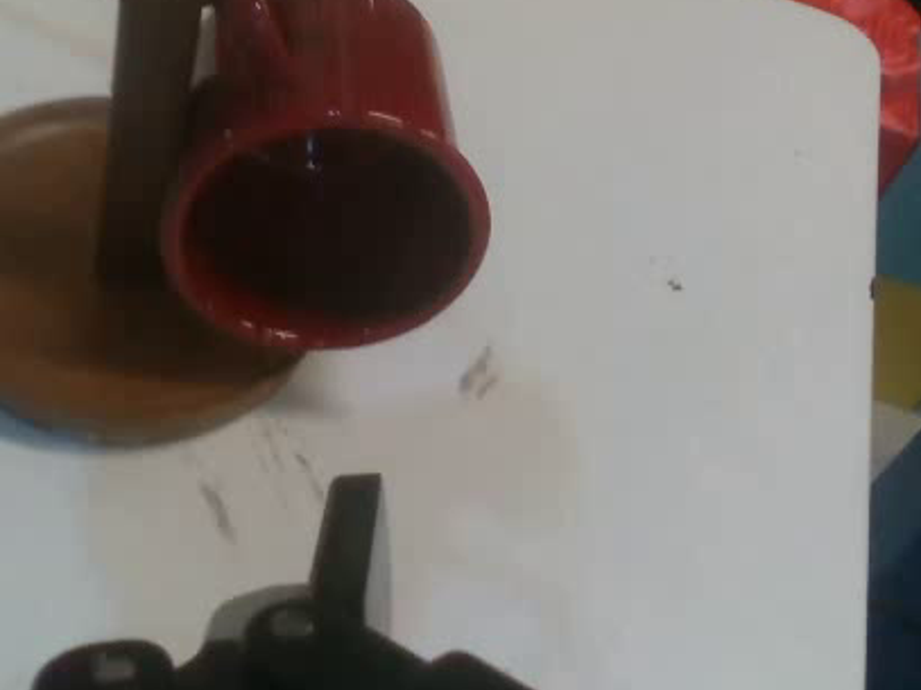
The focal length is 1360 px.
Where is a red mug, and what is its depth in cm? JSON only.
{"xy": [329, 218], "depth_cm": 48.7}
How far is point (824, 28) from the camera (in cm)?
70.3
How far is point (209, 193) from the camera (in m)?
0.46
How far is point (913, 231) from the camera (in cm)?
116.4
